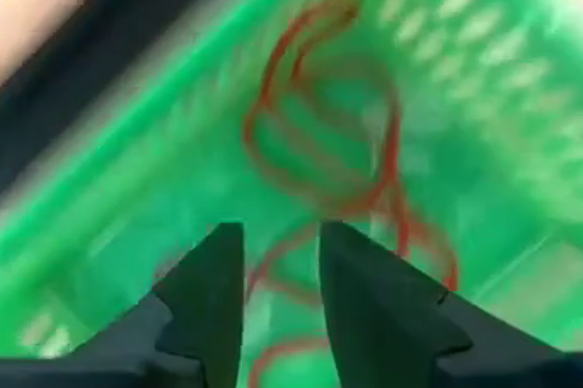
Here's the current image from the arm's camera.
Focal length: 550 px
find the forward offset of the green basket at pixel [490, 97] from the fingertips along the gripper's pointing direction
In centimeters, please. Digits only.

2.9

Is the green basket at pixel [490, 97] higher or lower than the gripper's aim point in the wrist camera, and by what distance in centimeters?

up: 2.3

sideways offset the green basket at pixel [490, 97] vs gripper
In centimeters, please.

right: 4.9

